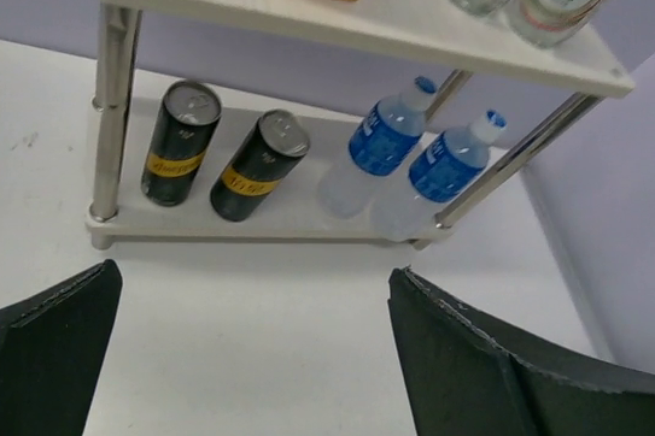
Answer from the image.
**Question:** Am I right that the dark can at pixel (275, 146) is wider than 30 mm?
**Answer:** yes

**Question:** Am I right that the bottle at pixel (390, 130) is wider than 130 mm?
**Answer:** no

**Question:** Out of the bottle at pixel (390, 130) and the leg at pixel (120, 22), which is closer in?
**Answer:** the leg

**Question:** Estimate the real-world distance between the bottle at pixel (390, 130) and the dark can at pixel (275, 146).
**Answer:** roughly 133 mm

